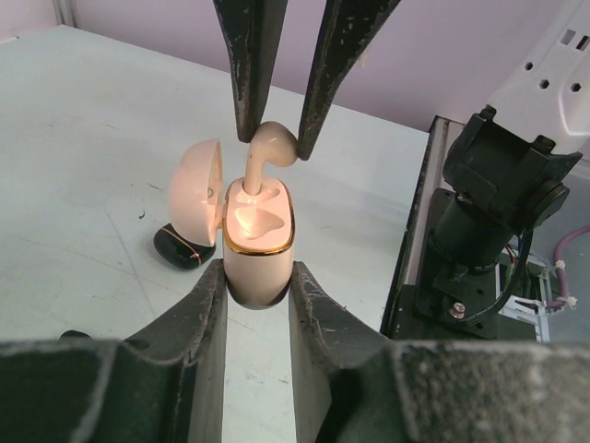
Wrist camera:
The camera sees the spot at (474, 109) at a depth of 63 cm.
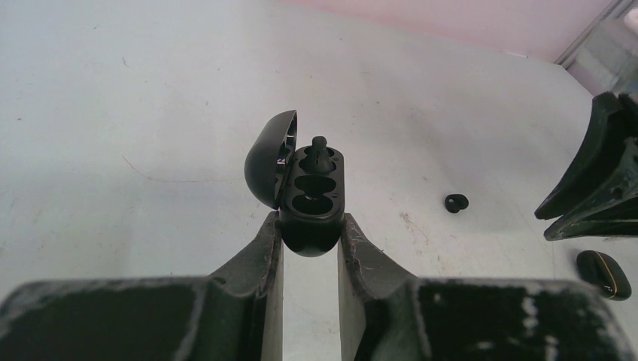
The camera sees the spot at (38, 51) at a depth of 34 cm.
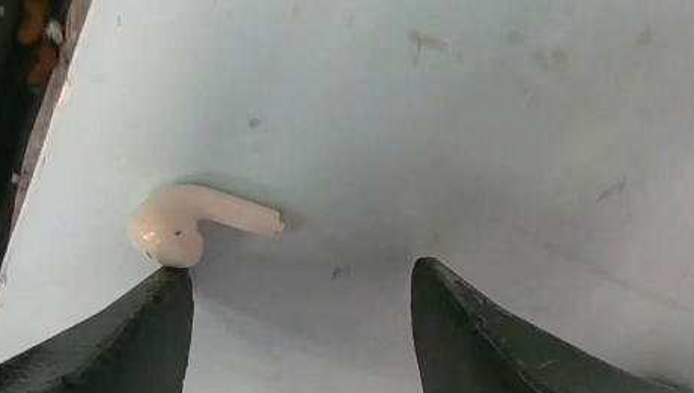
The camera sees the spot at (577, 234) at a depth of 15 cm.
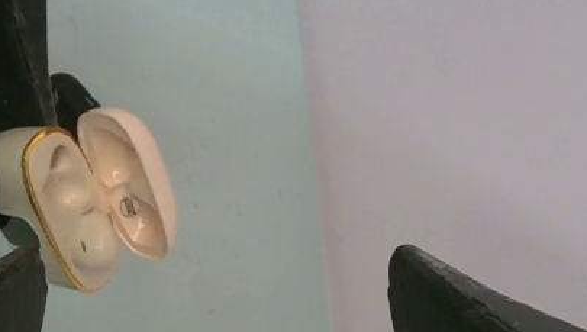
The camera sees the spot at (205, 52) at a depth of 67 cm.
